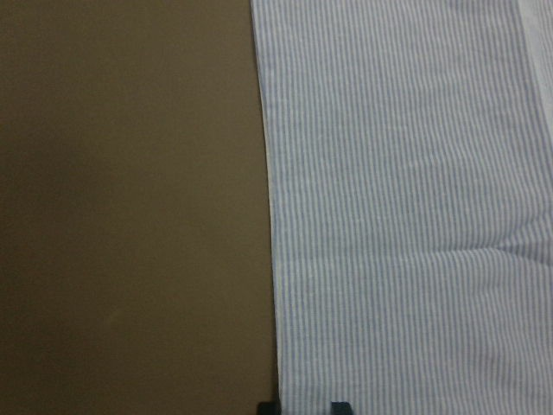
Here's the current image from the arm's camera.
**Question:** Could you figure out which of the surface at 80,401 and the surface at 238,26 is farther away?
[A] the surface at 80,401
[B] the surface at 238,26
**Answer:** [B] the surface at 238,26

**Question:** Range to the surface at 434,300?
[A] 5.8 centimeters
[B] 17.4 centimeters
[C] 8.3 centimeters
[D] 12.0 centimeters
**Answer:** [B] 17.4 centimeters

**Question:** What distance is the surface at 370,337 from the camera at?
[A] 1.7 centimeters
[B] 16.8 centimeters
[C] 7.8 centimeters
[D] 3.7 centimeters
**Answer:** [B] 16.8 centimeters

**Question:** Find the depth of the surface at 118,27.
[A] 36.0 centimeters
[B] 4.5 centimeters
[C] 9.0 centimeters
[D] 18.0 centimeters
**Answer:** [D] 18.0 centimeters

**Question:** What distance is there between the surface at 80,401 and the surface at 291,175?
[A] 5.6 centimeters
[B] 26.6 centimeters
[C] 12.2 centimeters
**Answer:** [C] 12.2 centimeters

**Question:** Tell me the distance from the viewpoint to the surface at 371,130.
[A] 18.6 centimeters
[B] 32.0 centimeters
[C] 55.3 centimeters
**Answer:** [A] 18.6 centimeters

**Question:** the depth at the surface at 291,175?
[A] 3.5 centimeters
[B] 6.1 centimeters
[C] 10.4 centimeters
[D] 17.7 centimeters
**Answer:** [D] 17.7 centimeters

